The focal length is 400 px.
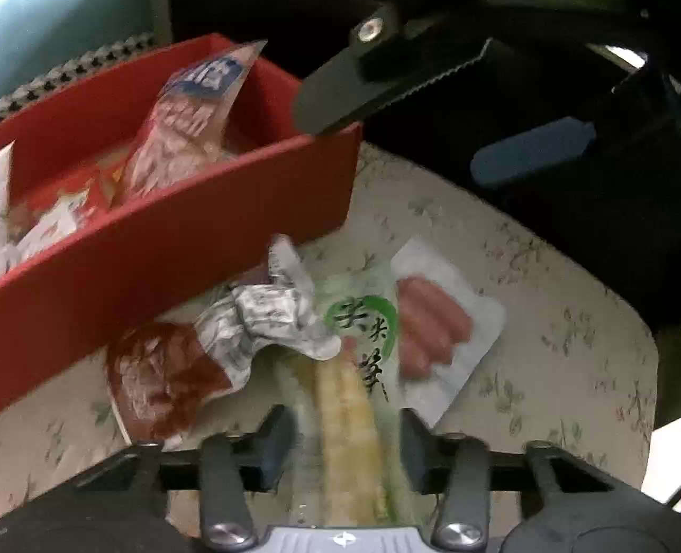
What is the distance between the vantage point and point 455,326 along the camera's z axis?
188 millimetres

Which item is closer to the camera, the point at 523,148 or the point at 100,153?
the point at 523,148

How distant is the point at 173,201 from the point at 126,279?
4.1cm

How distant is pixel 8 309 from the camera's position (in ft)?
0.375

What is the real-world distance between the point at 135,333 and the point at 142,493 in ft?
0.390

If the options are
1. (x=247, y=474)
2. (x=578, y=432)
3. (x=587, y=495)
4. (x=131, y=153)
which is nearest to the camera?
(x=587, y=495)

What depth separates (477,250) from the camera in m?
0.239

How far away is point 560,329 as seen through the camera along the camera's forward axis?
0.218 m

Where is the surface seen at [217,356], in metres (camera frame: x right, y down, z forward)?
(-0.051, 0.032, 0.154)

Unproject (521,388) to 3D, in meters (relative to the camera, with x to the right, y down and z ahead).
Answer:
(0.098, 0.058, 0.190)

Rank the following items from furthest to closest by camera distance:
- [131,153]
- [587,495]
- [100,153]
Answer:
1. [100,153]
2. [131,153]
3. [587,495]

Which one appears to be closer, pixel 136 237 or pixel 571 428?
pixel 136 237

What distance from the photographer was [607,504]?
5.5 centimetres

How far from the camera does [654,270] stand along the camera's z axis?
21.3 centimetres

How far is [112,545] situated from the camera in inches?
1.80

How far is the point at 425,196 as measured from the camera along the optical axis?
0.261 metres

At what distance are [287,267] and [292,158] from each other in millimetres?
48

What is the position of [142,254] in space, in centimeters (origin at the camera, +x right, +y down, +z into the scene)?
(-8.1, -1.1, 14.7)

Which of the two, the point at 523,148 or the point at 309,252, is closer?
the point at 523,148

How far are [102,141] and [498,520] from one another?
1.175ft

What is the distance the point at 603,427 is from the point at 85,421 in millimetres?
281

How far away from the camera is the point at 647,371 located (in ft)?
0.706

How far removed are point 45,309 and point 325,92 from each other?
0.445 ft
